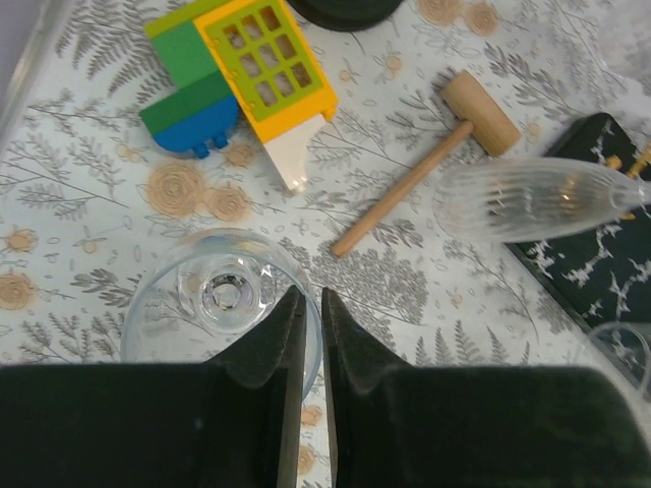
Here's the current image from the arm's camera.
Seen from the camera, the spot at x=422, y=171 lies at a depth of 12.6 inches.
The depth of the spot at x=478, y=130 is 12.7 inches.
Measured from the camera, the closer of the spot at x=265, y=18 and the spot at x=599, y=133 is the spot at x=265, y=18.
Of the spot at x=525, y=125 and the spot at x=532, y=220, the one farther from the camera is the spot at x=525, y=125.
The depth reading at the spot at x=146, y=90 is 11.8 inches.
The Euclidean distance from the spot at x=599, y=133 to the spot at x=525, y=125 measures 2.4 inches.
